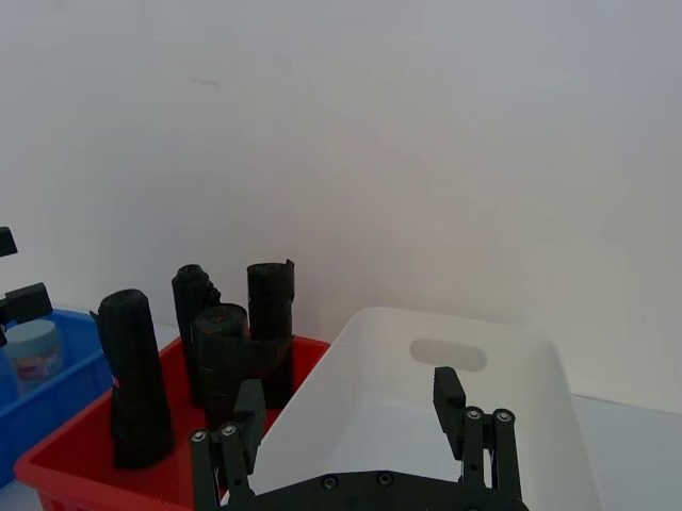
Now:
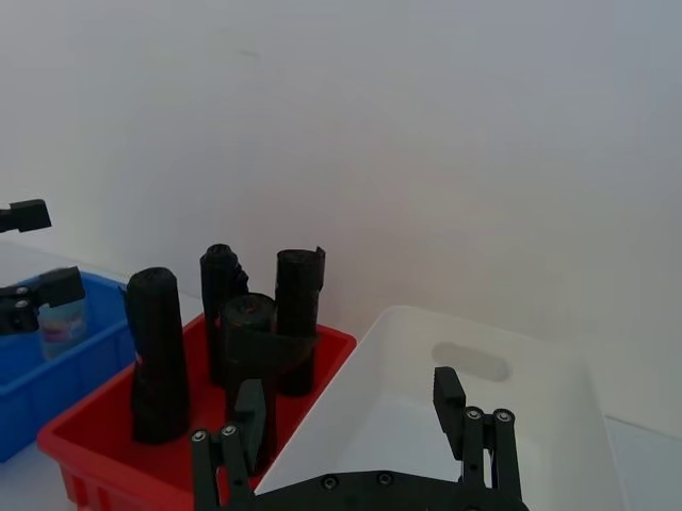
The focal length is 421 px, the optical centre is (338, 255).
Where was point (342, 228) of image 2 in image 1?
[310, 240]
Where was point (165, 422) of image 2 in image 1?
[147, 444]
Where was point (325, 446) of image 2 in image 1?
[307, 447]
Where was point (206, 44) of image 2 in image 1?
[163, 77]
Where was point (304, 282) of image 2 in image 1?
[275, 292]
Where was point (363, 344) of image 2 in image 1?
[337, 345]
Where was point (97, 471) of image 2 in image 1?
[77, 493]
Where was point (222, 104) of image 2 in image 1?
[183, 133]
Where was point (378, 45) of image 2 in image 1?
[326, 64]
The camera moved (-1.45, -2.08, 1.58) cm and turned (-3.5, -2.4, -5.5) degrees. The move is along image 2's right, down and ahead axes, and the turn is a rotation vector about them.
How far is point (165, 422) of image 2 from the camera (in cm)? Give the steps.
Match in image 1: (147, 444)
Lens distortion: small
With the camera's turn undone = (147, 444) rotated by (3.5, 2.4, 5.5) degrees = (157, 393)
Shift in y = 393 − 422 = -29 px
Pixels from centre = 393 − 255 = 138 px
Depth = (focal length × move down − pixels from centre × move ahead) ÷ shift = (421 × (-2.08) − 138 × 1.58) ÷ (-29) = (-875.68 − 218.04) ÷ (-29) = -1093.72 ÷ (-29) = 37.7 cm
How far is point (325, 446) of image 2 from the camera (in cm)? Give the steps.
Match in image 1: (307, 447)
Lens distortion: small
With the camera's turn undone = (307, 447) rotated by (3.5, 2.4, 5.5) degrees = (309, 413)
Shift in y = 413 − 446 = -33 px
Pixels from centre = 413 − 255 = 158 px
Depth = (focal length × move down − pixels from centre × move ahead) ÷ shift = (421 × (-2.08) − 158 × 1.58) ÷ (-33) = (-875.68 − 249.64) ÷ (-33) = -1125.32 ÷ (-33) = 34.1 cm
